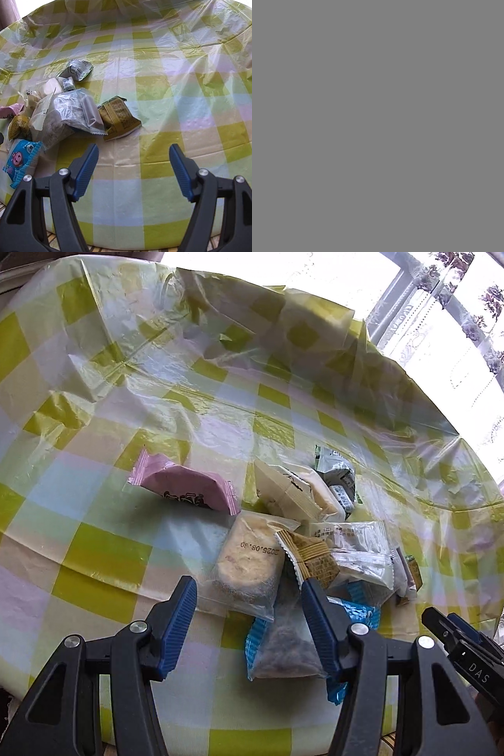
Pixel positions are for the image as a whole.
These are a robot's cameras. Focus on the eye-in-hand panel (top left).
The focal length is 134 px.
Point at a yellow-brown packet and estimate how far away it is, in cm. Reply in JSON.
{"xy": [119, 117], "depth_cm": 15.8}
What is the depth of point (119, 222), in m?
0.107
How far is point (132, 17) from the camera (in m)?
0.399
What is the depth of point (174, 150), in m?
0.105
